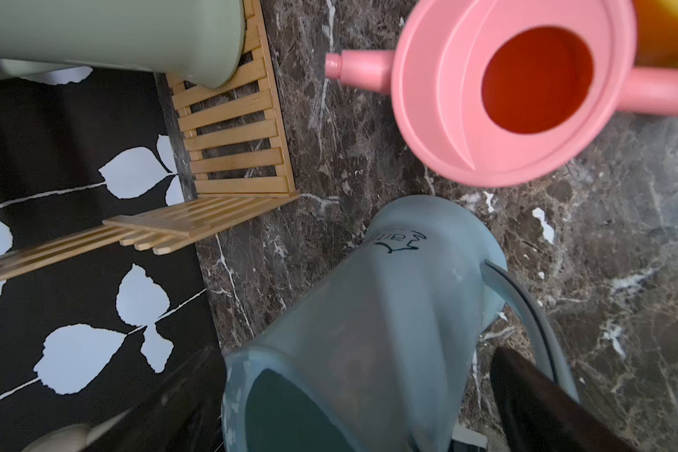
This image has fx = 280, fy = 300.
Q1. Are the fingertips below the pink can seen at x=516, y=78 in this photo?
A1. yes

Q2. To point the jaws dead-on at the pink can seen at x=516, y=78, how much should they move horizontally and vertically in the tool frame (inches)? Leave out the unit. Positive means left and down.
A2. -2.8, -3.1

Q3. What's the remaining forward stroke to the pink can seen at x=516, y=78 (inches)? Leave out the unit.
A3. 2.9

